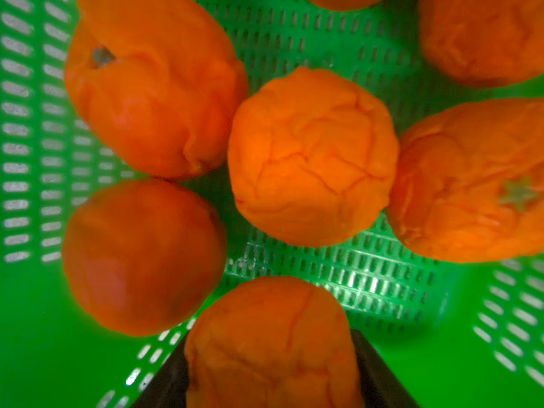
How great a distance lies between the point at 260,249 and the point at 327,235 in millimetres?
72

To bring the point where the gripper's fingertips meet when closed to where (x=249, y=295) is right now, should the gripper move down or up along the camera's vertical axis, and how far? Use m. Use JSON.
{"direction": "up", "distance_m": 0.024}

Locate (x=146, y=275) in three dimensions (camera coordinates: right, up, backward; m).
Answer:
(-0.050, -0.027, -0.091)

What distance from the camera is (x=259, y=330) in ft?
0.212

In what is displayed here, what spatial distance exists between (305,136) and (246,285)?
0.050m

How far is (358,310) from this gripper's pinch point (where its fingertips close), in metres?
0.071

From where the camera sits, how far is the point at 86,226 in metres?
0.093

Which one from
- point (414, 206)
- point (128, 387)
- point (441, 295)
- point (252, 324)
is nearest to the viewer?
point (252, 324)

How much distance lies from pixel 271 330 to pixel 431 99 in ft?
0.417

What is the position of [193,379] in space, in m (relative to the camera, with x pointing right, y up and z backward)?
(-0.023, -0.048, -0.066)

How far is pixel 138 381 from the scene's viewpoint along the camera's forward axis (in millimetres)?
113

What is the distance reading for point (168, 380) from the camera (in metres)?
0.060

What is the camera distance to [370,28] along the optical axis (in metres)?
0.117

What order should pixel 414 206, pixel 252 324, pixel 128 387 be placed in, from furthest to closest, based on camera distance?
pixel 128 387
pixel 414 206
pixel 252 324

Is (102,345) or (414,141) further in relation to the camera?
(102,345)

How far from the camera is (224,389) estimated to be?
61 millimetres

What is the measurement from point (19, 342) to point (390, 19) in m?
0.215

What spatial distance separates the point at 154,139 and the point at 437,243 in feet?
0.364

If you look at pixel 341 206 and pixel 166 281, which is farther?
pixel 166 281

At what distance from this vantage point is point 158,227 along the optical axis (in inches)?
3.79

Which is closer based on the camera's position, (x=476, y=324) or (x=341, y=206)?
(x=341, y=206)

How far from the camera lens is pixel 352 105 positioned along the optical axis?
0.235ft

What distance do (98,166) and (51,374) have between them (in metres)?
0.091

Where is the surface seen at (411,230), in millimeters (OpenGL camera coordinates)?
(55, -10, -90)

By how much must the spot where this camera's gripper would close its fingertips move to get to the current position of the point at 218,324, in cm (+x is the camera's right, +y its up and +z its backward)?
(-1.6, 1.8, 2.8)

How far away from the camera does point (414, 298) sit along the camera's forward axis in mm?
133

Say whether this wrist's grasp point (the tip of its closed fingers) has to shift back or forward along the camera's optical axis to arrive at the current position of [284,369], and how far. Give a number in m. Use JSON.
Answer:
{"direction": "back", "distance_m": 0.034}
